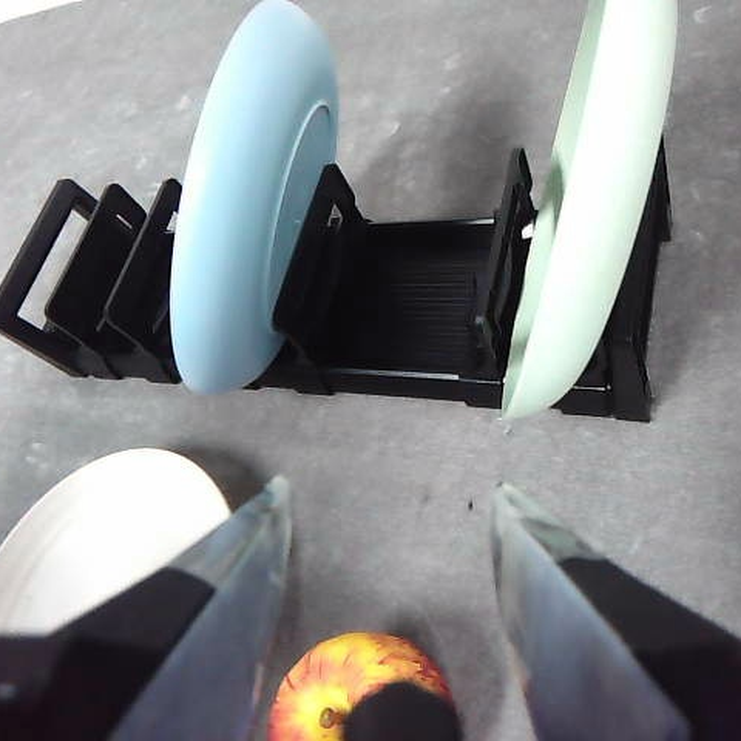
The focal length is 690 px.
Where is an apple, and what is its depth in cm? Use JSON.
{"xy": [352, 664], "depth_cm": 26.9}
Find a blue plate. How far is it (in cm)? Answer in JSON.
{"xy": [266, 130], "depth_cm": 27.8}
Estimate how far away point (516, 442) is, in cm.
35.6
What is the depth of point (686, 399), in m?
0.333
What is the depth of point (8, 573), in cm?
43.3
